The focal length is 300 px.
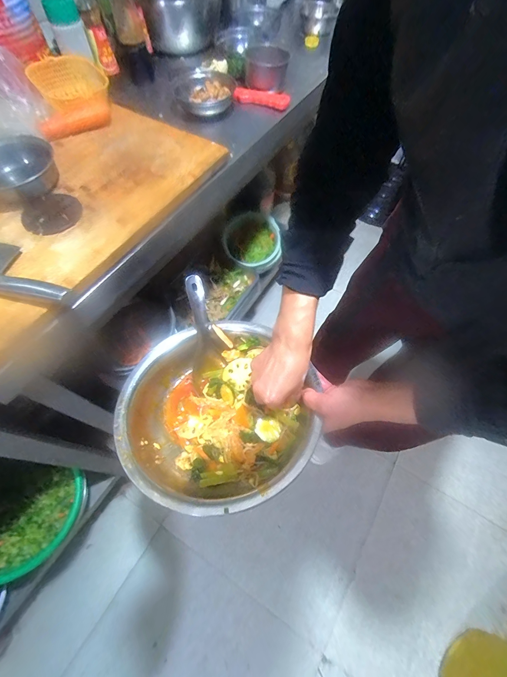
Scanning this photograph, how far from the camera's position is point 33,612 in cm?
89.6

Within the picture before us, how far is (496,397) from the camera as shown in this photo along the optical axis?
0.287 meters

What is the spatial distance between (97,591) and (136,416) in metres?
0.900

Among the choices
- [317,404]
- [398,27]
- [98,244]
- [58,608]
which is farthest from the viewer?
[58,608]

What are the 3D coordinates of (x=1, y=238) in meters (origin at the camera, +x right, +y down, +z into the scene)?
(-0.402, -0.159, 0.477)

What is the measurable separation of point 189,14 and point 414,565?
1.734 metres

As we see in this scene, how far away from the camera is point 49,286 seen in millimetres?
397

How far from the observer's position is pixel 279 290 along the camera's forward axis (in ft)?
4.782

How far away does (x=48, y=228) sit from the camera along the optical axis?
18.94 inches

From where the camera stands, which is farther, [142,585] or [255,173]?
[142,585]

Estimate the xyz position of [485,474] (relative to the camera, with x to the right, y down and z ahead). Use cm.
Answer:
(83.3, 49.1, 107.8)

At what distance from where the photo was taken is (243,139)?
649 mm

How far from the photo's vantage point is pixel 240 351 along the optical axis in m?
0.510

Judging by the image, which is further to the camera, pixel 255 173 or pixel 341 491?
pixel 341 491

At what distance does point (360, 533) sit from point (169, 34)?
1601 mm

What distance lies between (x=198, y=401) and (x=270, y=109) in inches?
27.13

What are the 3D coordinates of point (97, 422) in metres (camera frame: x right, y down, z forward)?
(-0.337, 0.181, 0.641)

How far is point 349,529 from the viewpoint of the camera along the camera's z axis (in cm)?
102.5

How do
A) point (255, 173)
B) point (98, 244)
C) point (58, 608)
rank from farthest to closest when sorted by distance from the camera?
point (58, 608)
point (255, 173)
point (98, 244)

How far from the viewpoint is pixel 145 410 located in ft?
1.504

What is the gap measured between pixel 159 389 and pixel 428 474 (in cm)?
106.3

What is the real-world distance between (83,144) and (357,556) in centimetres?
135.6

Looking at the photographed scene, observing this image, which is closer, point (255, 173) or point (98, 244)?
point (98, 244)
